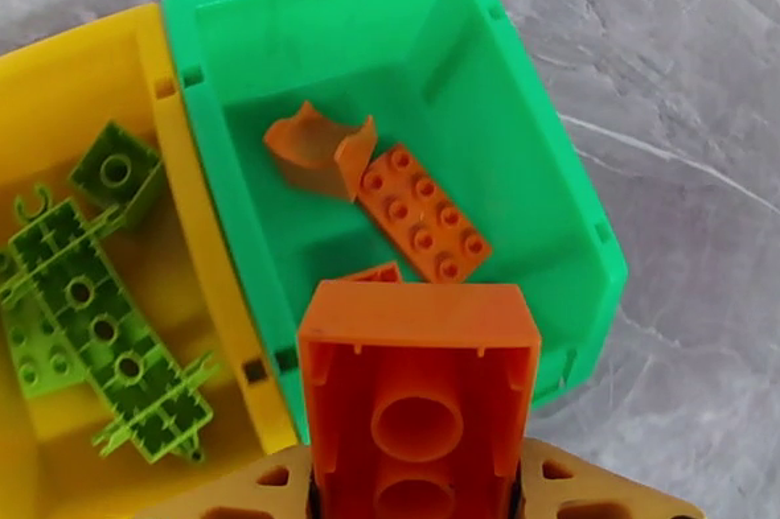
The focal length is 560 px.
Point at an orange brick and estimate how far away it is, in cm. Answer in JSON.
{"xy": [399, 196], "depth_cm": 23.8}
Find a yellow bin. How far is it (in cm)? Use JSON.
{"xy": [21, 477], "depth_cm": 14.2}
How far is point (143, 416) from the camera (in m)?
0.169
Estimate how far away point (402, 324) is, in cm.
7.1
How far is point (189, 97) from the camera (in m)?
0.156
